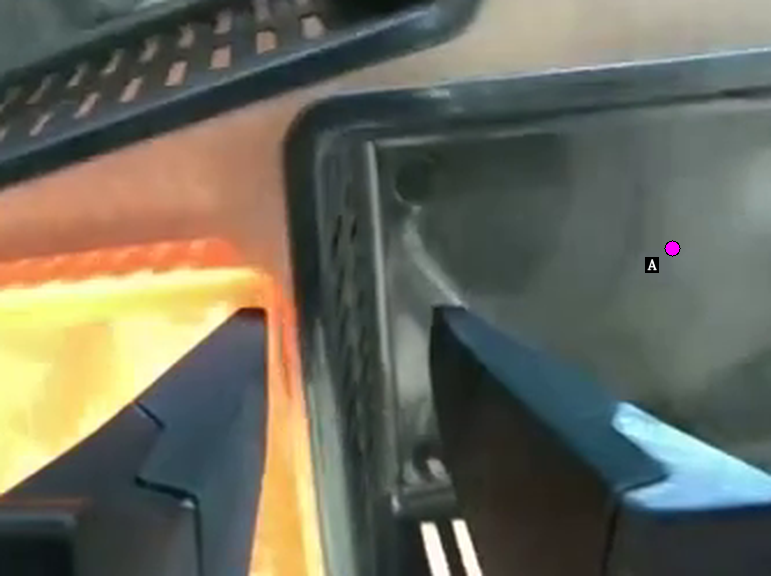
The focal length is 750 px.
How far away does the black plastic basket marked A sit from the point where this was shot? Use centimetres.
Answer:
Approx. 16.3 centimetres
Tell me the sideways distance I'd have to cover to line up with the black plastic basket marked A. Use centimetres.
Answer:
7.1 centimetres right
